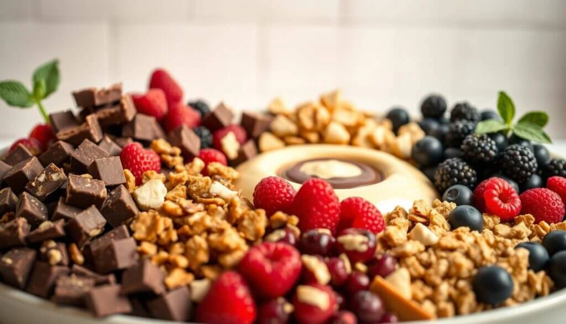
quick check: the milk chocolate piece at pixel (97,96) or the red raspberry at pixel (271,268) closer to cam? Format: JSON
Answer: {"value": "red raspberry"}
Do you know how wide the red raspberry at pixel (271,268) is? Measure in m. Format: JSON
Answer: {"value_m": 0.019}
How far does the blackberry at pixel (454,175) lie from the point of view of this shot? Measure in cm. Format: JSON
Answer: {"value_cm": 40.8}
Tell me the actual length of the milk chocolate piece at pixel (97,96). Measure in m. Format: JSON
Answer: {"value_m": 0.021}
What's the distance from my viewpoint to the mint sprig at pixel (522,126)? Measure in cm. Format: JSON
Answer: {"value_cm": 43.5}
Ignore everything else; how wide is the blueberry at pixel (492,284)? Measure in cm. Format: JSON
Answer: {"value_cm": 1.4}
